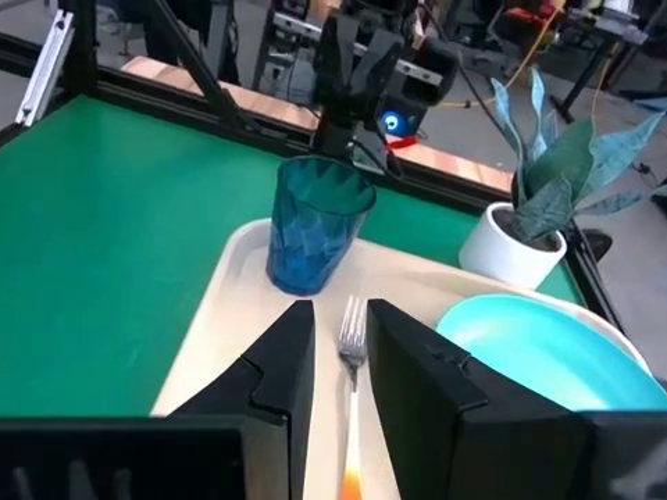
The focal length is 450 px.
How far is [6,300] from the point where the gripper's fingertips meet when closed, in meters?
0.363

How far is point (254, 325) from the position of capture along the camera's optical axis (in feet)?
1.334

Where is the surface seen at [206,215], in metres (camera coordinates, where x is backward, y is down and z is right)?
(-0.503, -0.038, -0.143)

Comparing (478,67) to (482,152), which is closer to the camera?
(482,152)

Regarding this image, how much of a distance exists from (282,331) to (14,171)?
51.1 centimetres

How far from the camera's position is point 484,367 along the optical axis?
7.3cm

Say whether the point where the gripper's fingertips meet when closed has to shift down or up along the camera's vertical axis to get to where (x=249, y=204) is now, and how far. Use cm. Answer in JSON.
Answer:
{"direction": "up", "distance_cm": 7.3}

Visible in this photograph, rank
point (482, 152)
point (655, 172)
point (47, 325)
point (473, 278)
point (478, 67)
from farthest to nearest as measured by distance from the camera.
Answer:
point (478, 67), point (655, 172), point (482, 152), point (473, 278), point (47, 325)

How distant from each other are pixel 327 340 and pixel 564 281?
1.216 feet

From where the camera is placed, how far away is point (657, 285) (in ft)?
8.024

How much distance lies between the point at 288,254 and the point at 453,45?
25.0 cm

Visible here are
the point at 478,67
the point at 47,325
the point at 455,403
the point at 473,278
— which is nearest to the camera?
the point at 455,403

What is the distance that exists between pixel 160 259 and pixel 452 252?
1.173ft

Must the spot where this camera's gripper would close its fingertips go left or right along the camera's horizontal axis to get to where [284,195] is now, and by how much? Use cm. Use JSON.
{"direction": "left", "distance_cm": 4.6}

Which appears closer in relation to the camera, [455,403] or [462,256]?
[455,403]

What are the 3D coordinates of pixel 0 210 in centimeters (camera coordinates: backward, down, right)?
(-41.7, -3.8, -32.2)

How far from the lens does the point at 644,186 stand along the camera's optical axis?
3.404m

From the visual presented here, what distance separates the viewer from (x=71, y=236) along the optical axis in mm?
422

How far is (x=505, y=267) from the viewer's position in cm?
52.4

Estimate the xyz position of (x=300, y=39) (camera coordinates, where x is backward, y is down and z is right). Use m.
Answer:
(-0.450, -0.211, -0.033)

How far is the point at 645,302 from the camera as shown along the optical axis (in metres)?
2.292

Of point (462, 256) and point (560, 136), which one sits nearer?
point (560, 136)

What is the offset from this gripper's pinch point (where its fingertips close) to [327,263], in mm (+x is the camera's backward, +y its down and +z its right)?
(-296, -6, -10)

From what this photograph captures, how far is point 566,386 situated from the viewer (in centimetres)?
45.9

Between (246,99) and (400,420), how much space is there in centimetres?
74.0

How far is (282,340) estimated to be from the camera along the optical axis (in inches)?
3.19

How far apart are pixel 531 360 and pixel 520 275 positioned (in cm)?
10.0
